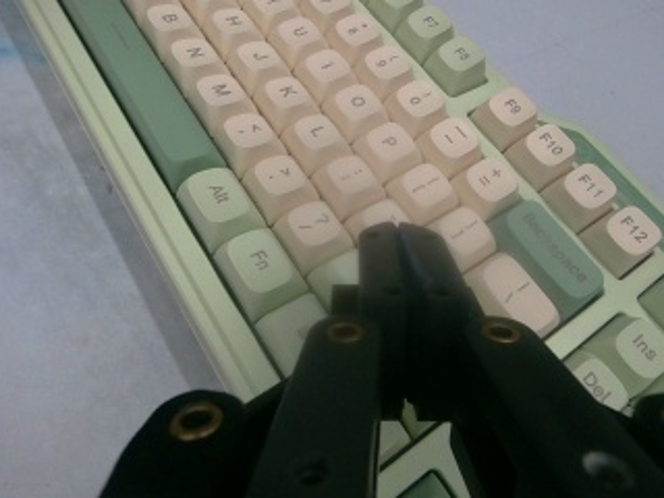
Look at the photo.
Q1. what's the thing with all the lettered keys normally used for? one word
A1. Typing

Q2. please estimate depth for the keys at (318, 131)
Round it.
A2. Around 0.14 m.

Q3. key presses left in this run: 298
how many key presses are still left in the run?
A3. There are 298 key presses left in this run.

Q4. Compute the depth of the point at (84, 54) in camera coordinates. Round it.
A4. Around 0.16 m.

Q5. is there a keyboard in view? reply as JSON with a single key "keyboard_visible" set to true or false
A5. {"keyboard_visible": true}

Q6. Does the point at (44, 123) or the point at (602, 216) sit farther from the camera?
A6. The point at (44, 123).

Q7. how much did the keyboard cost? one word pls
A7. Unknown

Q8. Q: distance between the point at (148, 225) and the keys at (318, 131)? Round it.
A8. Around 0.06 m.

